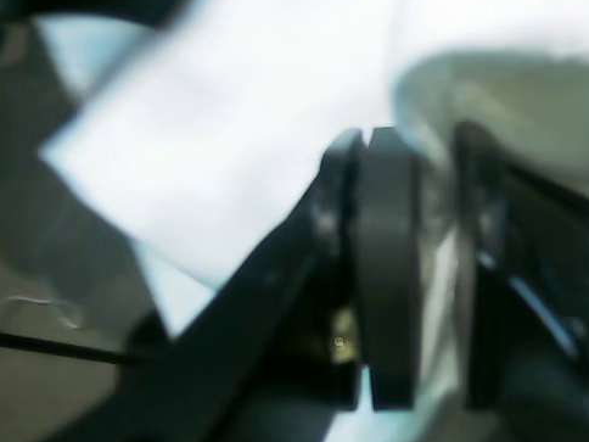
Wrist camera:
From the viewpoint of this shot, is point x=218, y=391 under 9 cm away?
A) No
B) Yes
B
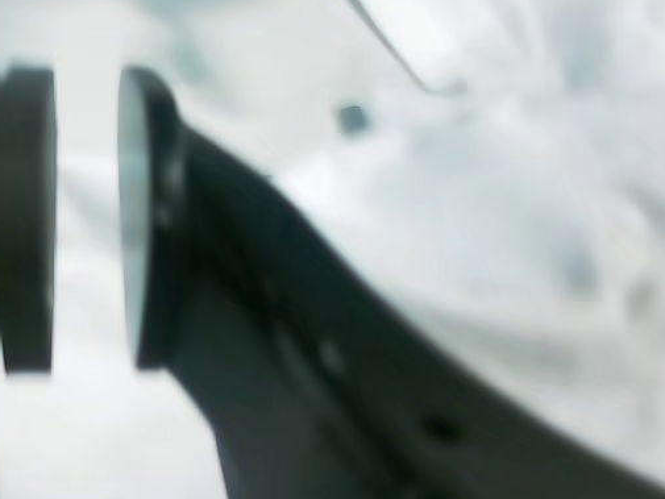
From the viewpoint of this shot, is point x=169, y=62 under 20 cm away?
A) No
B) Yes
A
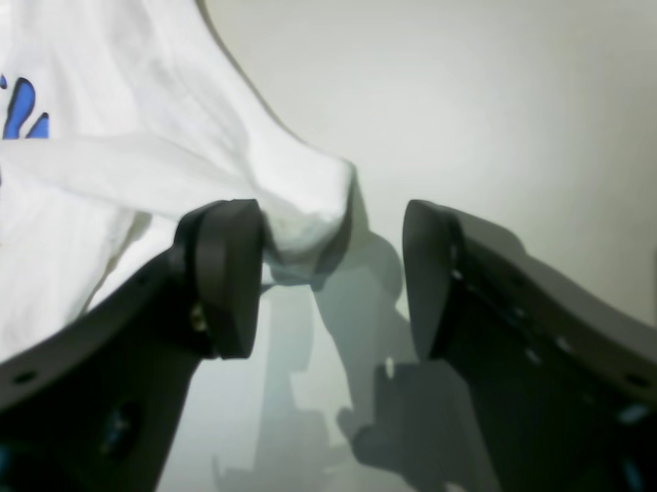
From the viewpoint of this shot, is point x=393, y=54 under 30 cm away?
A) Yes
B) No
A
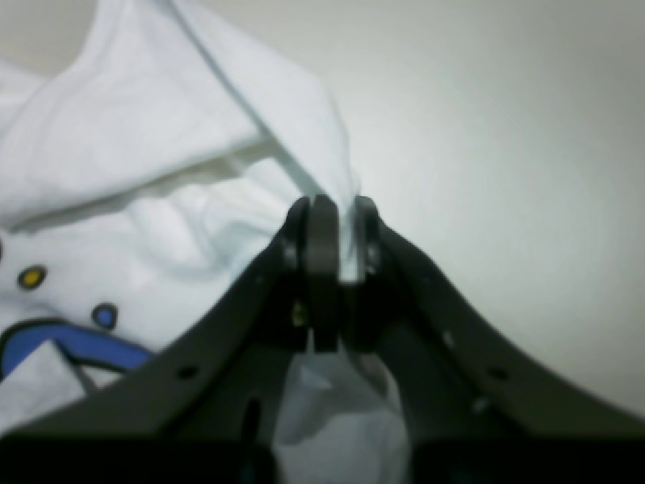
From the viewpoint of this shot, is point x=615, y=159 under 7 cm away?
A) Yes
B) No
B
